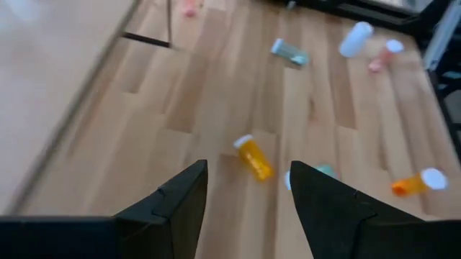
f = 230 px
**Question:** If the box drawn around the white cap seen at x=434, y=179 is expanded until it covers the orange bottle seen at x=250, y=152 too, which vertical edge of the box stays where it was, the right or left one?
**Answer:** Right

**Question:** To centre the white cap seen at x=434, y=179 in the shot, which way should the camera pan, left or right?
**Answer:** Right

